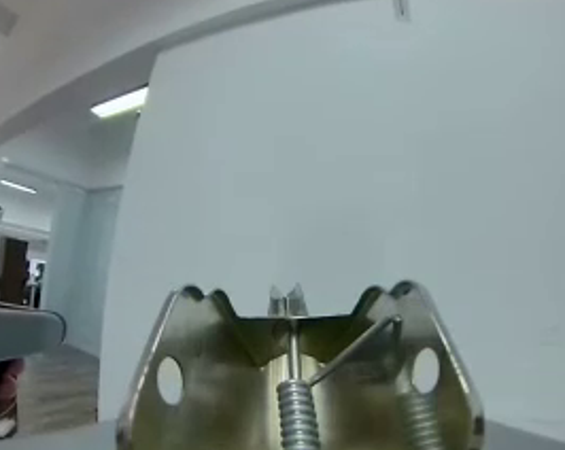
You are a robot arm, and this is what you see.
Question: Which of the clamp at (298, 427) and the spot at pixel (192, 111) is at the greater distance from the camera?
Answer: the spot at pixel (192, 111)

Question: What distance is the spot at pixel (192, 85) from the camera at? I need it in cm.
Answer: 116.5 centimeters

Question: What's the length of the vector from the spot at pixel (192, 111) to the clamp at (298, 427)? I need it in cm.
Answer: 118.8 centimeters

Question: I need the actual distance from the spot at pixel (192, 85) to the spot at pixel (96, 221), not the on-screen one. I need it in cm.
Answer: 442.2 centimeters

